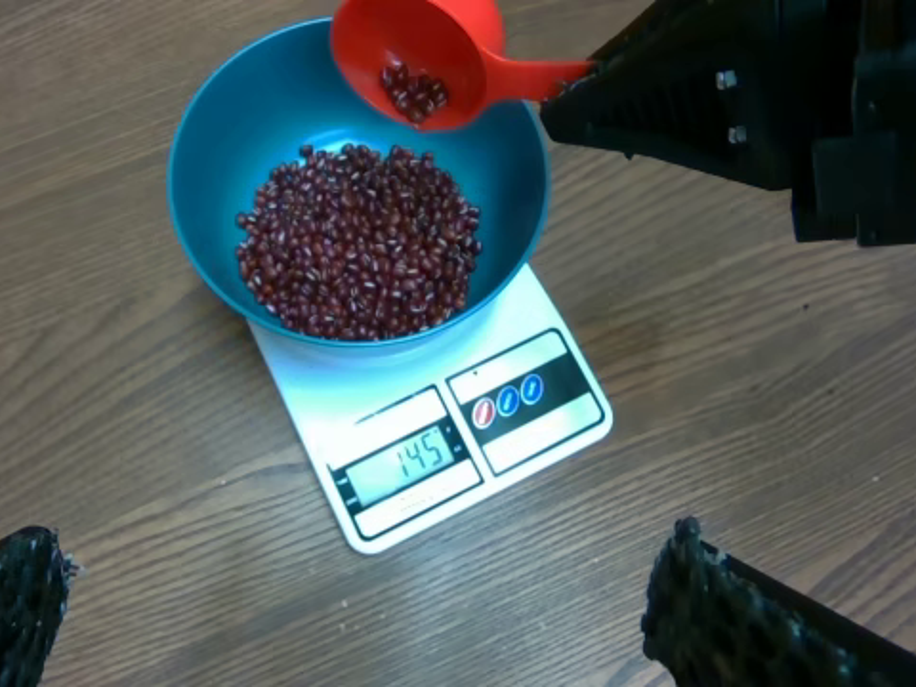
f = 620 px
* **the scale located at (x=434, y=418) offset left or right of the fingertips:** 34 millimeters right
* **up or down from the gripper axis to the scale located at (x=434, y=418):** Down
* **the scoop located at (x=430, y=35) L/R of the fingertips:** Right
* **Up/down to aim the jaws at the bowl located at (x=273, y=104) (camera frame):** Up
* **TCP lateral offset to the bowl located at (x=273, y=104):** 48 millimeters left
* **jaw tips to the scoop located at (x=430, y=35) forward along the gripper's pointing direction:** 174 millimeters
